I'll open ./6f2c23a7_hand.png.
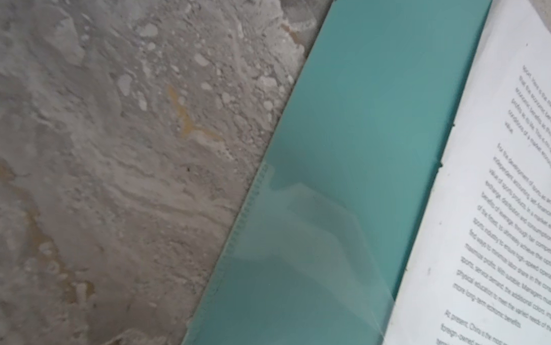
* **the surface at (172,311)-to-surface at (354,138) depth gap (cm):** 3
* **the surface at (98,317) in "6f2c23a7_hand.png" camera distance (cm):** 10
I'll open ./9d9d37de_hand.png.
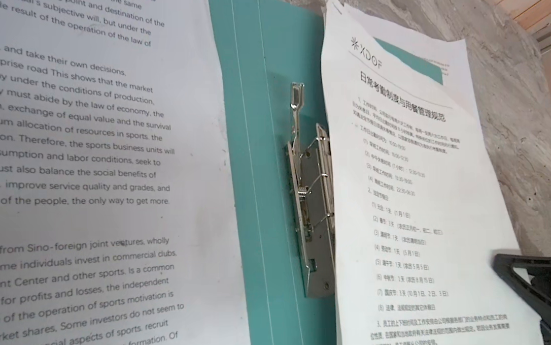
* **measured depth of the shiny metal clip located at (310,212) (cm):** 22
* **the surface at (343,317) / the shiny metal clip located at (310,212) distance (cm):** 7
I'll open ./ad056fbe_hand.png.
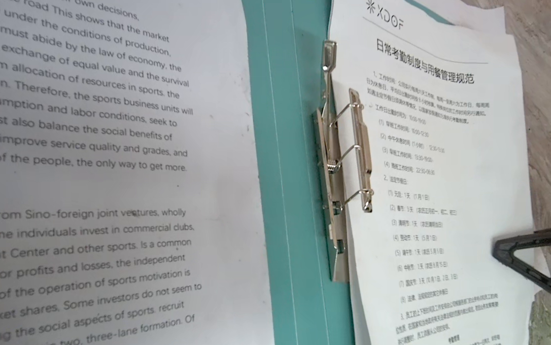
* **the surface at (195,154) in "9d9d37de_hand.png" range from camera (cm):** 20
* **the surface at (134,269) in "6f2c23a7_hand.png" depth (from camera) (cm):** 10
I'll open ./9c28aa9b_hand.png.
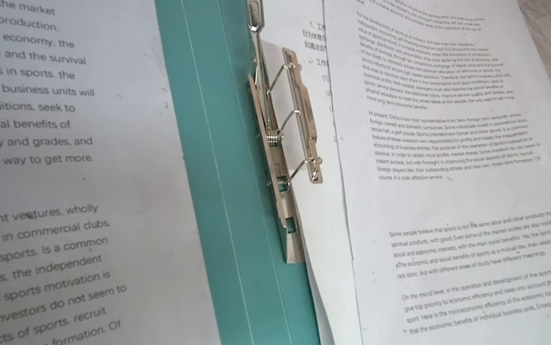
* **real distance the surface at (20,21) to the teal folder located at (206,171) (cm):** 9
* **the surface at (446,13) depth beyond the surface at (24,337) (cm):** 22
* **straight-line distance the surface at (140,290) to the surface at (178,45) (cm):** 11
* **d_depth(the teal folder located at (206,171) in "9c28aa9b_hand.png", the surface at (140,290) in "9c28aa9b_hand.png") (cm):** 3
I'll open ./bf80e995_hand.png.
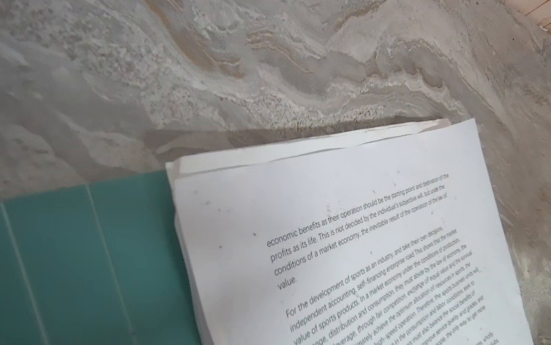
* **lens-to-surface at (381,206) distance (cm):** 18
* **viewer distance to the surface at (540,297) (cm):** 27
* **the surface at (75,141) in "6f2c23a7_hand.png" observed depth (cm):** 10
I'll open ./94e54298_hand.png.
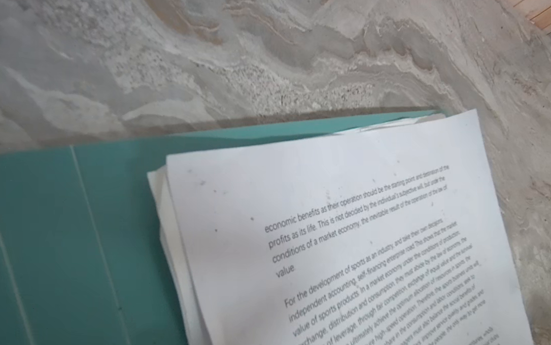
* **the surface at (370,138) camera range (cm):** 18
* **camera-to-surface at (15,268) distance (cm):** 9
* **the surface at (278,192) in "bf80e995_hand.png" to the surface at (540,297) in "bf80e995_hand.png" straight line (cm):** 27
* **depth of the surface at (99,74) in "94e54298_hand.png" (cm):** 12
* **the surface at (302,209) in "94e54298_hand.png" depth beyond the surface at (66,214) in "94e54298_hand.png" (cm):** 5
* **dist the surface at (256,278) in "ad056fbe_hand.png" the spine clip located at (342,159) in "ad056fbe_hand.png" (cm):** 8
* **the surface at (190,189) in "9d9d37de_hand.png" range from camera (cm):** 19
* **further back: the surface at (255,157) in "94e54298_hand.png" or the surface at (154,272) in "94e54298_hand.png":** surface at (255,157) in "94e54298_hand.png"
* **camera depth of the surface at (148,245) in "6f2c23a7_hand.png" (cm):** 10
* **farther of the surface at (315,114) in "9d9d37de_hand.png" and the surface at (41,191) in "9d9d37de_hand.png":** surface at (315,114) in "9d9d37de_hand.png"
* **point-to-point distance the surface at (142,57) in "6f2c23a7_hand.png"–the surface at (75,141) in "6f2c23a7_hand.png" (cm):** 3
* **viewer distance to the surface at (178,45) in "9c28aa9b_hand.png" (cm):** 18
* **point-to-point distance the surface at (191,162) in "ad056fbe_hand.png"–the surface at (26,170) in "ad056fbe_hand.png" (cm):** 6
